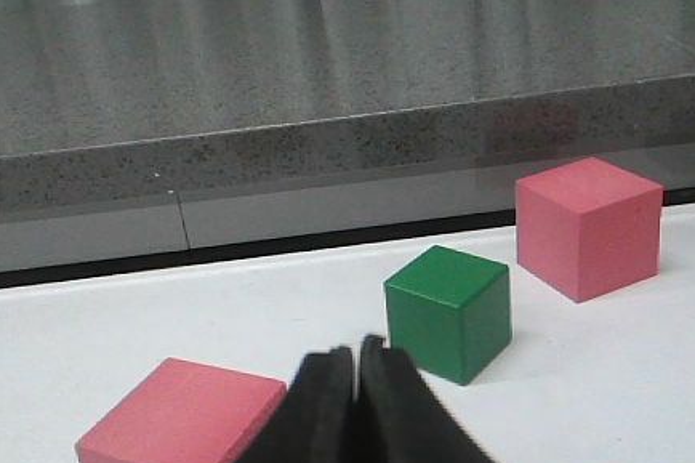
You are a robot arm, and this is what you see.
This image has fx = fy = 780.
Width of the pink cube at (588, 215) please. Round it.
Around 8 cm across.

